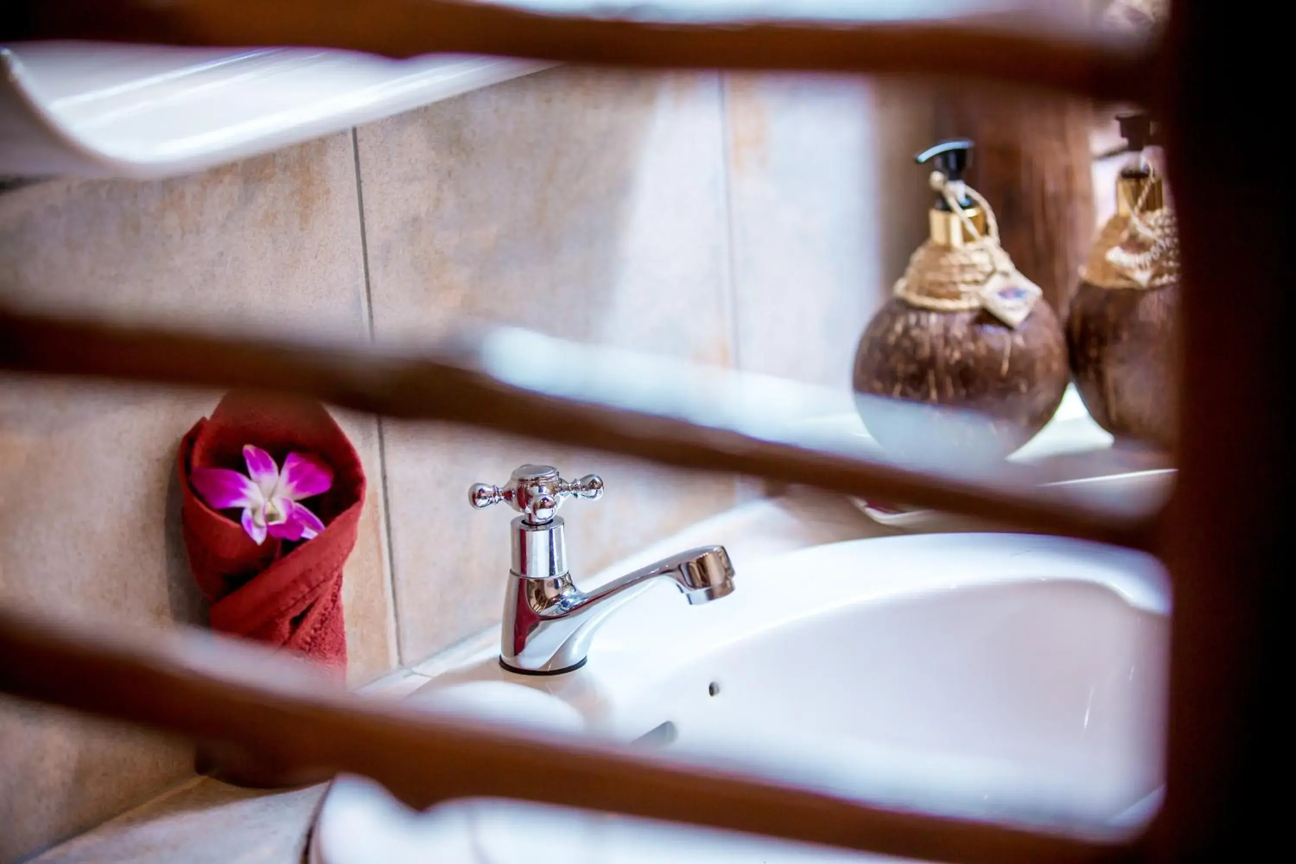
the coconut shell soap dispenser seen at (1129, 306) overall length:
17.9 centimeters
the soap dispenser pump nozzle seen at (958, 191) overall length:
5.7 centimeters
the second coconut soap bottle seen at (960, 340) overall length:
17.3 centimeters
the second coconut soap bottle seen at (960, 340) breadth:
10.9 centimeters
